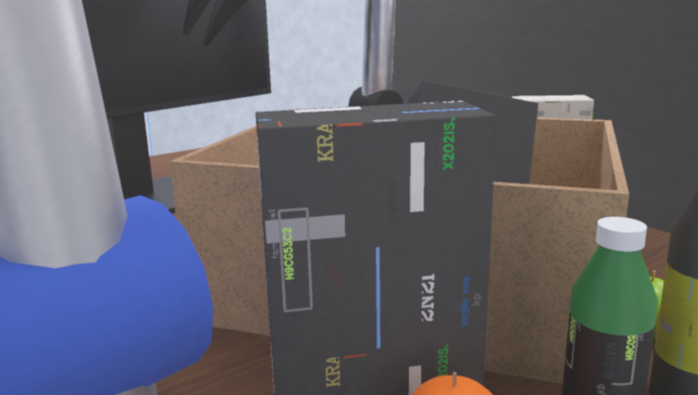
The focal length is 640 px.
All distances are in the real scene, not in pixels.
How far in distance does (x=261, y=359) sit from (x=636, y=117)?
0.898 m

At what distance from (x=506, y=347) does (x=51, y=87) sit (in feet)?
1.339

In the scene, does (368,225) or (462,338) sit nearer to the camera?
(368,225)

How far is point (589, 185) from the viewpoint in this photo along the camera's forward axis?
0.766 metres

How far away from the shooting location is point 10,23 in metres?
0.292

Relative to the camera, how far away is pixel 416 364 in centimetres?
47.4

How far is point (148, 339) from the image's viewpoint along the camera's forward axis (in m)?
0.334

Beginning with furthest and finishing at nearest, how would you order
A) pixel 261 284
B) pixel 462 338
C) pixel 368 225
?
1. pixel 261 284
2. pixel 462 338
3. pixel 368 225

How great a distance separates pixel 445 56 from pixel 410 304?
116.7 centimetres

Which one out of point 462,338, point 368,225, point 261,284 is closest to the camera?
point 368,225

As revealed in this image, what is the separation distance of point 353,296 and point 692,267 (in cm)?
24.6

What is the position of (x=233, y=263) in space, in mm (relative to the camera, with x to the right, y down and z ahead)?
(-111, 63, 611)

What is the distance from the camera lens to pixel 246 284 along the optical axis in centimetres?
61.3

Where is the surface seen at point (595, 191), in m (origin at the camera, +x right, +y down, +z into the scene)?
(0.187, -0.005, 0.483)

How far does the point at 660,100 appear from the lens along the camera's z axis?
3.702 feet

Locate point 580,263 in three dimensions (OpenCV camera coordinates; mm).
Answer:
(183, 52, 501)

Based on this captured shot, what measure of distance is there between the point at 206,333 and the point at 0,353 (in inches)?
4.38

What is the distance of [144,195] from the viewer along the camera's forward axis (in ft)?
3.435

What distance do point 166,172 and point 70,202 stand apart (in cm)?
93.5

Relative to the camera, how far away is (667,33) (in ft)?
3.592

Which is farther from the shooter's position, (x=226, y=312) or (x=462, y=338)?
(x=226, y=312)

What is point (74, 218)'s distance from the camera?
1.034 feet
